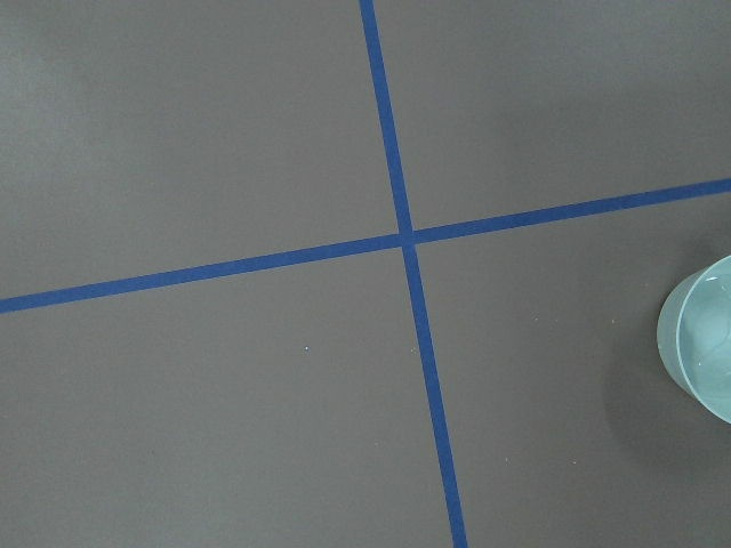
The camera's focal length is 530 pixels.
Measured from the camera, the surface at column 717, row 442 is 16 in away.
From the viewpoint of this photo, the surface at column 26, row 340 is 15 in away.
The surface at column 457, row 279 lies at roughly 15 in from the camera.
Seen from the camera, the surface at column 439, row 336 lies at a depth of 15 in.
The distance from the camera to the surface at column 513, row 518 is 15 in.
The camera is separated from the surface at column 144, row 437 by 15 in.
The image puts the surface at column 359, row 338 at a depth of 15 in.
